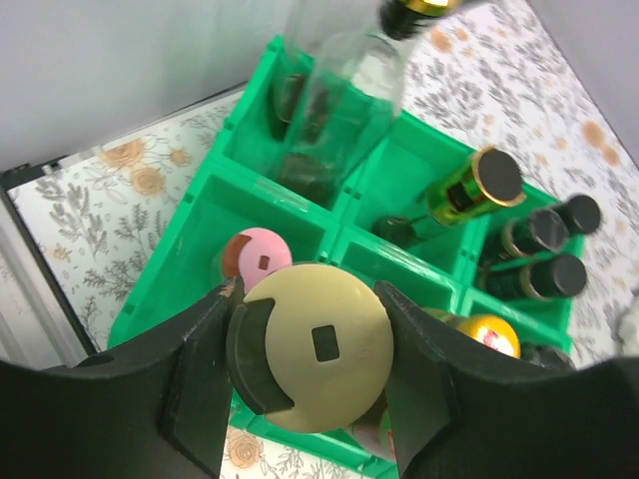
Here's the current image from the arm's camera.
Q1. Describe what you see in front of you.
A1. A green container split into compartments sits on a surface with a floral pattern, holding several small bottles and a clear glass bottle. Dark gripper fingers at the bottom are around a round, cream-coloured object with a dark square mark on it. Plain grey surfaces are visible at the upper left and upper right.

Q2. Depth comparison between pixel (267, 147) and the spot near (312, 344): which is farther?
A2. pixel (267, 147)

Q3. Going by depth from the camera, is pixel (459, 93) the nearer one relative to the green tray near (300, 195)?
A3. no

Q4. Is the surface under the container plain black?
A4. No, it's a pale surface with a floral pattern.

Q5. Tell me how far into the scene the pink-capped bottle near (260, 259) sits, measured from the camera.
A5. 26.3 cm

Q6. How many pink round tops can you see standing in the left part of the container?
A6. Just one.

